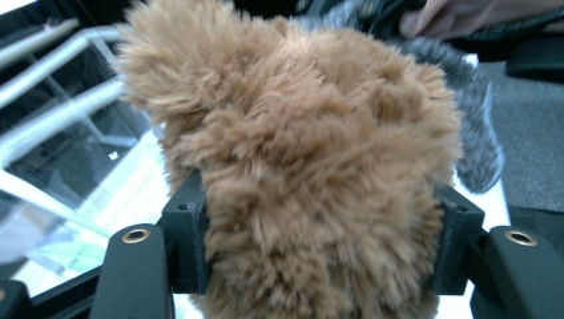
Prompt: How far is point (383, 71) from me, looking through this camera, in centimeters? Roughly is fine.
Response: Its depth is about 9 cm.

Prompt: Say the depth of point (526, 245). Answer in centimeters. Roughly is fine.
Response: 7 cm.

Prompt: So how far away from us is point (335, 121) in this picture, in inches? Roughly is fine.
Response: About 3 in.

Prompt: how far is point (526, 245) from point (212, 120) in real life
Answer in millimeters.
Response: About 88 mm apart.

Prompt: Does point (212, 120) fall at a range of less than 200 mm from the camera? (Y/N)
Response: Y

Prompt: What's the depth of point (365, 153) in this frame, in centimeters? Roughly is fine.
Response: I'd estimate 8 cm.

